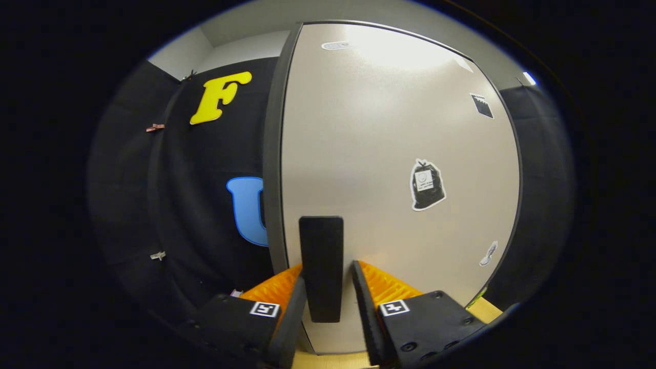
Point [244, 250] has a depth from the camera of 0.571 m.
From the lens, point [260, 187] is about 0.578 m away.
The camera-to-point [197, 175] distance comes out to 0.521 m.
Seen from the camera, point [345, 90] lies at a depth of 0.138 m.
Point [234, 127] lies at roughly 0.536 m from the camera.
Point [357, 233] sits 0.149 m from the camera.
